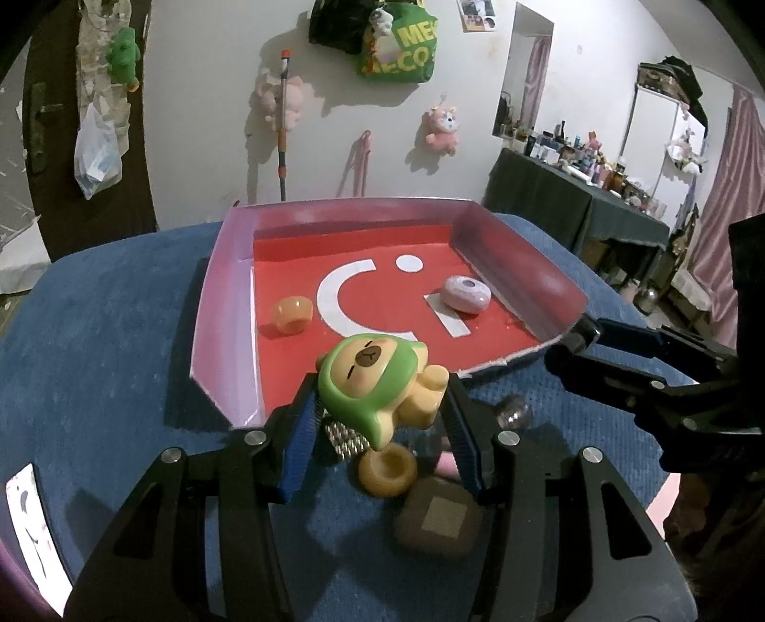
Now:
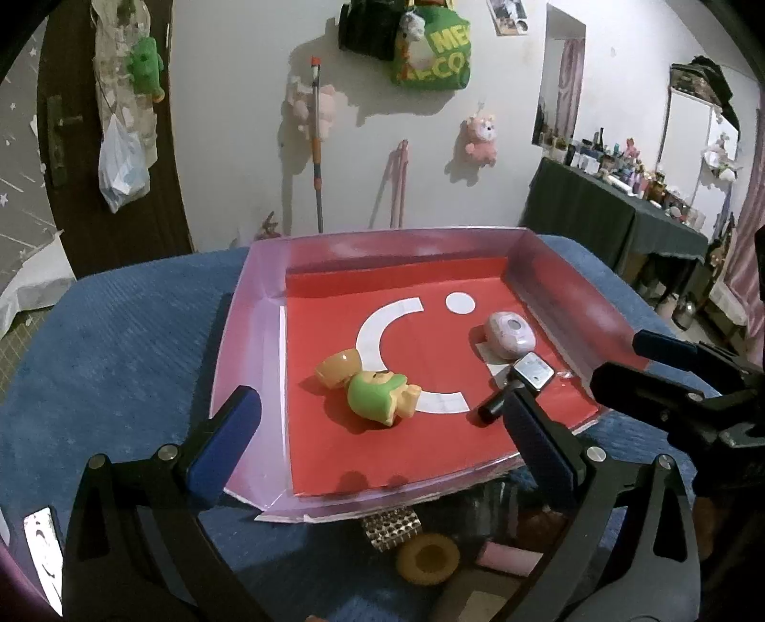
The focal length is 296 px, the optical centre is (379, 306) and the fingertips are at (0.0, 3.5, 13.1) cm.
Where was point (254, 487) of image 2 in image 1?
[228, 401]
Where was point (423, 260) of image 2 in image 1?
[376, 226]
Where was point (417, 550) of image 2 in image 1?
[377, 459]
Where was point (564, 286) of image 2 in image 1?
[510, 251]
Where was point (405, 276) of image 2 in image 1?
[360, 240]
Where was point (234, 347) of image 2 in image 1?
[213, 299]
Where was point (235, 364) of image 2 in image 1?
[214, 312]
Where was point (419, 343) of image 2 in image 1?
[373, 295]
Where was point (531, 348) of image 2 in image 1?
[482, 304]
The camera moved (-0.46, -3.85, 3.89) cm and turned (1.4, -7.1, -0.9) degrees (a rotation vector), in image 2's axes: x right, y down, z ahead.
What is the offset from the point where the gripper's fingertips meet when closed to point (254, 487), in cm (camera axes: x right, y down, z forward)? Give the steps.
In image 1: (228, 401)
Lens distortion: too large to triangulate
Depth ≈ 14.0 cm
Right of the camera ≈ -7.5 cm
Down from the camera ≈ 10.8 cm
From the fingertips = (right, down, depth) - fingertips = (-7.5, 10.8, 14.0) - (0.0, 3.5, 13.1) = (-7.5, 7.3, 0.9) cm
Would the fingertips close on that exact spot? no
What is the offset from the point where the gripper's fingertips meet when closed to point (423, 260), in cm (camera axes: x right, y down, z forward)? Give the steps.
In image 1: (376, 226)
Lens distortion: small
Corrected for the turn = (376, 226) rotated by (-1.4, 7.1, 0.9) degrees = (414, 233)
Parallax in y = 233 - 260 = -27 px
Pixels from centre = 233 - 306 = -73 px
Depth = (focal length · move down - pixels from centre · move ahead) / parallax = (296 · (-3.85) - (-73) · 3.89) / (-27) = (-1139.6 - (-283.97)) / (-27) = -855.63 / (-27) = 31.7 cm
Right of the camera = (x - centre x) · depth / focal length = (423 - 379) · 31.7 / 296 = 4.7 cm
Down from the camera = (y - centre y) · depth / focal length = (260 - 306) · 31.7 / 296 = -4.9 cm
From the fingertips = (right, down, depth) - fingertips = (4.7, -4.9, 31.7) - (0.0, 3.5, 13.1) = (4.7, -8.4, 18.6) cm
Would the fingertips close on that exact spot? no
